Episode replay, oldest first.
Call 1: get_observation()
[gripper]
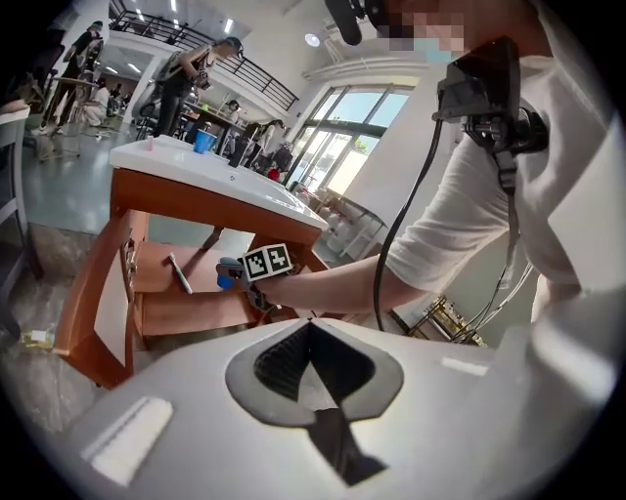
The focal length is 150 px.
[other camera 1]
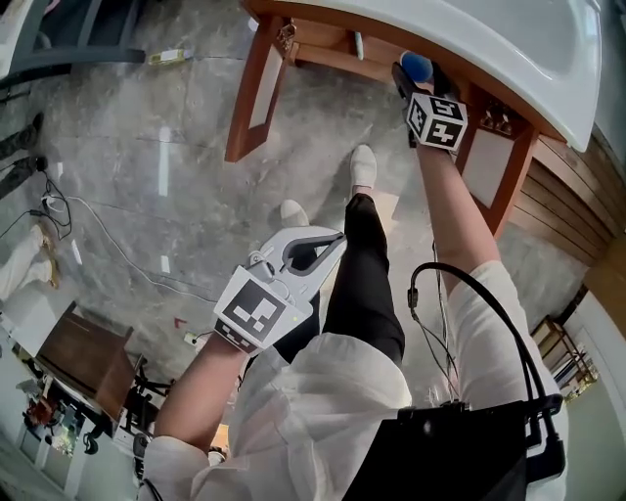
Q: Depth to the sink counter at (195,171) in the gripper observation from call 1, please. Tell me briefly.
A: Estimated at 0.21 m.
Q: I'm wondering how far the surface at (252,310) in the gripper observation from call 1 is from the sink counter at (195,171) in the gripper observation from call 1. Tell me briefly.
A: Around 0.74 m, point to point.
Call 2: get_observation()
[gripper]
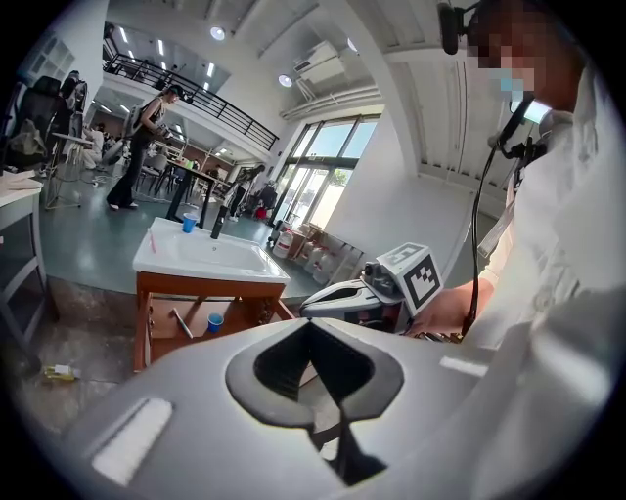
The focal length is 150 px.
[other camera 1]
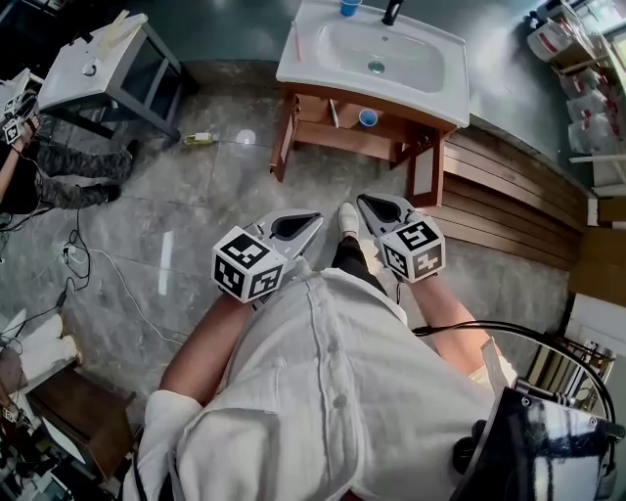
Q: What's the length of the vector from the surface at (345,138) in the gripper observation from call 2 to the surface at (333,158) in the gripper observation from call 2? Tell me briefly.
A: Straight line: 0.78 m.
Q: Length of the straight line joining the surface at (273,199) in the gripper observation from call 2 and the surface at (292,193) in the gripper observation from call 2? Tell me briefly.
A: ~0.68 m
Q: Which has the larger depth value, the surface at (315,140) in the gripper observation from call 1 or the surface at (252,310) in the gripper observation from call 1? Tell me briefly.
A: The surface at (315,140) in the gripper observation from call 1 is the more distant one.
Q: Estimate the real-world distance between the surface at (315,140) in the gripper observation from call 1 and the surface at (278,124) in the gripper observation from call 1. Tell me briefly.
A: 1.61 m or so.
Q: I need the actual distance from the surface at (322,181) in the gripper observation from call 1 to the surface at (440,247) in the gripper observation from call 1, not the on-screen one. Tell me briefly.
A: 3.69 m or so.
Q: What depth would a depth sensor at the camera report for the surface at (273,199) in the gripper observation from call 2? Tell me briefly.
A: Somewhere near 4.61 m.
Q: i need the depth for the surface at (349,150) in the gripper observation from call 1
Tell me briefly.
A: The depth is 3.13 m.
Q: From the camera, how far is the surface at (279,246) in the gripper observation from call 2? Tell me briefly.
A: Its depth is about 2.51 m.
